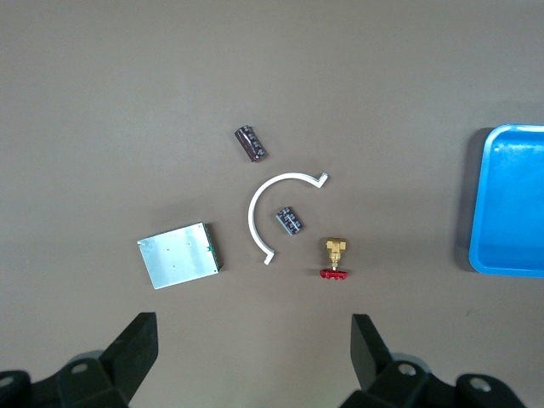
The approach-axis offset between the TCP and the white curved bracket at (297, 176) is seventeen inches.
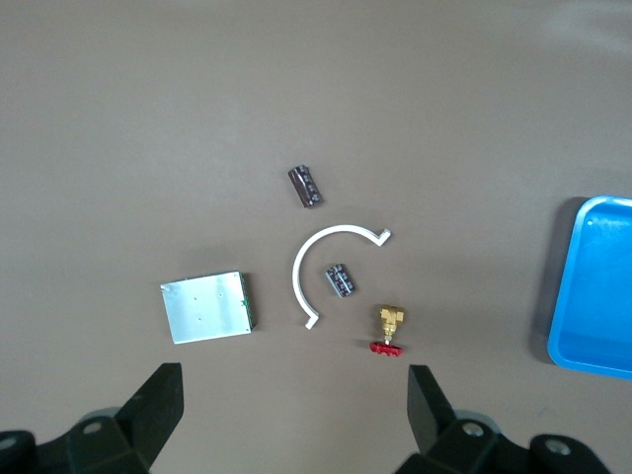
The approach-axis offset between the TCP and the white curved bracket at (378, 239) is seventeen inches.
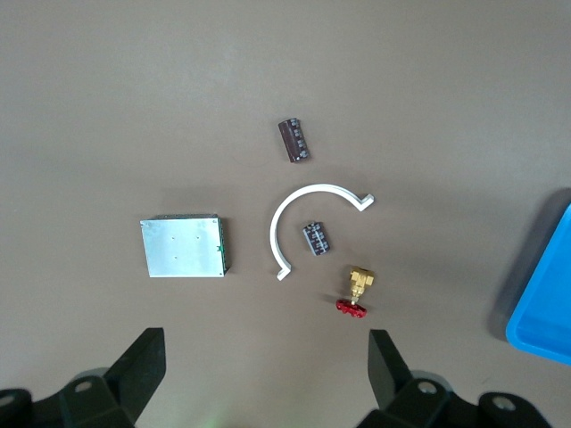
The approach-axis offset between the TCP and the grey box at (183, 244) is fifteen inches.
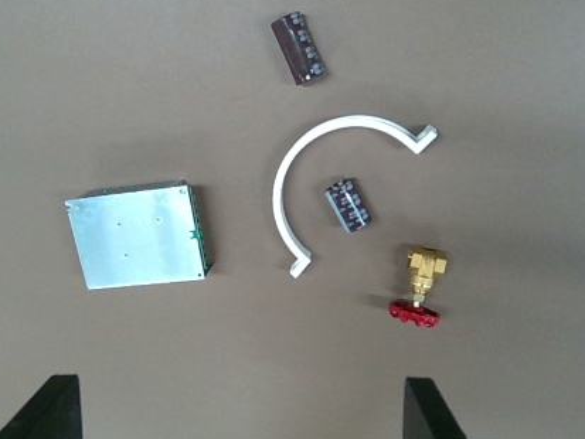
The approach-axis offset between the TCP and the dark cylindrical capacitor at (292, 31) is fourteen inches.
